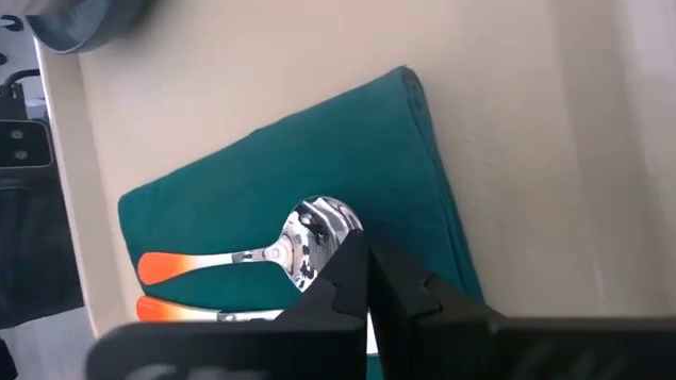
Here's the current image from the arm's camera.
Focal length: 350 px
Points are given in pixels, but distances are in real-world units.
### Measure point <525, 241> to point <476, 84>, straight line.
About 5.2 centimeters.

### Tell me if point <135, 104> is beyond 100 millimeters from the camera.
yes

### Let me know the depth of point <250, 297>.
Close to 17.0 centimeters.

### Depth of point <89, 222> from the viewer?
Somewhere near 27.6 centimeters.

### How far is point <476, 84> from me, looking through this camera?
10.9 centimeters, roughly.

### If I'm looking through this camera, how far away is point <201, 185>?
Point <201, 185> sits about 18.6 centimeters away.

